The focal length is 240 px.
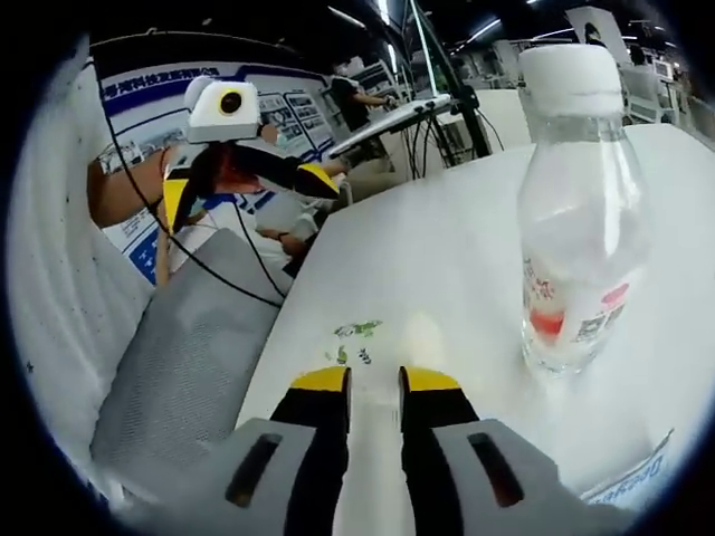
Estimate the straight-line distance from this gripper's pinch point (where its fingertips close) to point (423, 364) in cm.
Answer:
6.4

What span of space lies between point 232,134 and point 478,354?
29.8cm

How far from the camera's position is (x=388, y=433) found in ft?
0.46

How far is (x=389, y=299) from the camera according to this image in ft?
0.82

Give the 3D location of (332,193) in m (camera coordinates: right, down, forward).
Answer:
(-0.033, -0.057, 0.196)

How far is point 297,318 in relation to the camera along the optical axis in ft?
0.98

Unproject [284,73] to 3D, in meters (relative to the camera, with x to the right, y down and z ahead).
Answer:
(-1.407, -3.054, 2.747)

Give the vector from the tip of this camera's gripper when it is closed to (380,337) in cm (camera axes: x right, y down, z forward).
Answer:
(-0.2, 1.9, 9.0)

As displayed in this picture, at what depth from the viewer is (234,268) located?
32.1cm

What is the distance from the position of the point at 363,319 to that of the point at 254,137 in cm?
23.1

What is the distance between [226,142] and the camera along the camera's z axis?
0.19 metres

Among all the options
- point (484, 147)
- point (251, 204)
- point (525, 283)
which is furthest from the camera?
point (251, 204)

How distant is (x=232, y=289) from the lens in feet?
1.00

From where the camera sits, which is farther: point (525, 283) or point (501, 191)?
point (501, 191)

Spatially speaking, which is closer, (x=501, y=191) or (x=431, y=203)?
(x=501, y=191)

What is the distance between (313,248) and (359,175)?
1.13 meters

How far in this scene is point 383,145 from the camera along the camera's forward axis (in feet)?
5.47

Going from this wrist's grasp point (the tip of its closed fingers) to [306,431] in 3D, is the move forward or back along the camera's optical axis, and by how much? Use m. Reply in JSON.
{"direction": "back", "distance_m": 0.070}

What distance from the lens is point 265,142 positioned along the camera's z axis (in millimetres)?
210

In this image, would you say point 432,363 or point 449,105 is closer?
point 432,363

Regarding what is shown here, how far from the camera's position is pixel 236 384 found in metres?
0.23

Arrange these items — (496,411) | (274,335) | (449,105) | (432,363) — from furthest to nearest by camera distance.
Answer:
(449,105)
(274,335)
(432,363)
(496,411)

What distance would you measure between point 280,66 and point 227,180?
414.8 centimetres

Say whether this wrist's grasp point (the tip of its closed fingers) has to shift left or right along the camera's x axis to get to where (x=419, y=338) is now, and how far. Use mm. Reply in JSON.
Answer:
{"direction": "right", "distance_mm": 32}

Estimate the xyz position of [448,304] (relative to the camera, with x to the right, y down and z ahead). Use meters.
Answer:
(0.073, 0.042, 0.210)

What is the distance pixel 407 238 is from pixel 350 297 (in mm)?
116

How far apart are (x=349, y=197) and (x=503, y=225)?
1.18 meters
